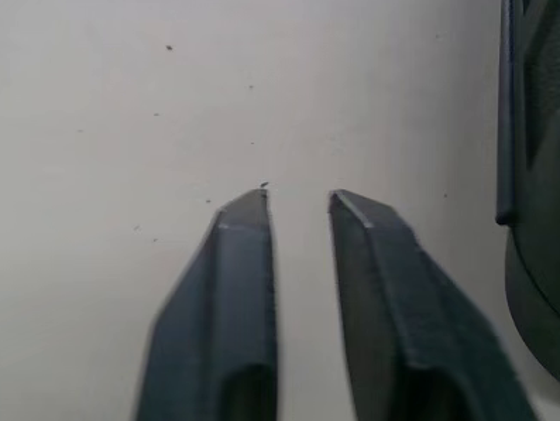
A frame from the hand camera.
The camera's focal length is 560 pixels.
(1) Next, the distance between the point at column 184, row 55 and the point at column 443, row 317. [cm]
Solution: roughly 14.7 centimetres
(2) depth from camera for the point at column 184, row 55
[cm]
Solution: That's 18.8 centimetres.
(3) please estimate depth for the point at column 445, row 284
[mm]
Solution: It's roughly 72 millimetres from the lens.
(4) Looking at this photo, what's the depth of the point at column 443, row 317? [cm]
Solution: Around 6.8 centimetres.
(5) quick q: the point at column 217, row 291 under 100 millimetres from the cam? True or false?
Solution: True.
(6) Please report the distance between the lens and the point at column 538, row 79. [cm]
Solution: Roughly 10.8 centimetres.
